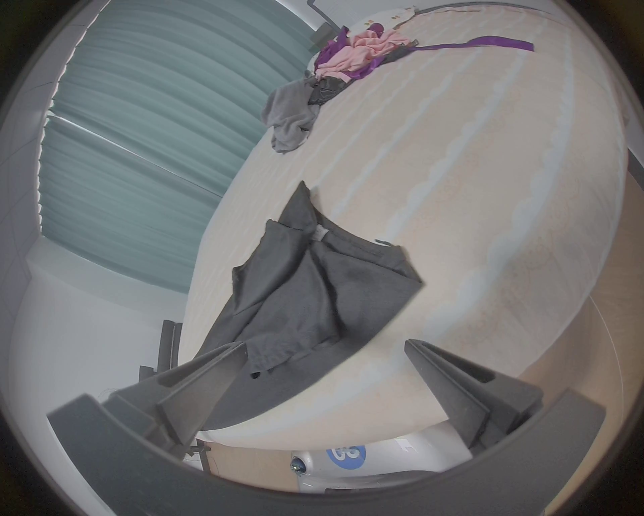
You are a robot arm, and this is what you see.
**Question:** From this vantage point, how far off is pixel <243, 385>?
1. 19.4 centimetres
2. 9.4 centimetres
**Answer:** 1.

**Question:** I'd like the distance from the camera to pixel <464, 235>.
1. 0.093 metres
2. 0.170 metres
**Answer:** 1.

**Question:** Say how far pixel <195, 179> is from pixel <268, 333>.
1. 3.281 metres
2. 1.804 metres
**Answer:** 2.

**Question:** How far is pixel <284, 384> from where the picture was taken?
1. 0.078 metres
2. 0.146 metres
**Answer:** 2.

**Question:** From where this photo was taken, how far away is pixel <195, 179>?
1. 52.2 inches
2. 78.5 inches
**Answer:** 1.

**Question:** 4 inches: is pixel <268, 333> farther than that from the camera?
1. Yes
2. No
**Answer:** 1.

